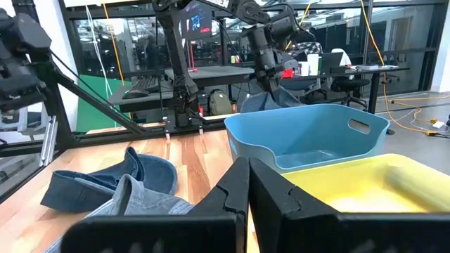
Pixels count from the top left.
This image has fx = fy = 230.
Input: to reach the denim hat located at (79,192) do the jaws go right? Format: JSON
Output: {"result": false}
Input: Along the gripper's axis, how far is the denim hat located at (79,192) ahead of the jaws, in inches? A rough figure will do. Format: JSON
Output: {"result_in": 9}
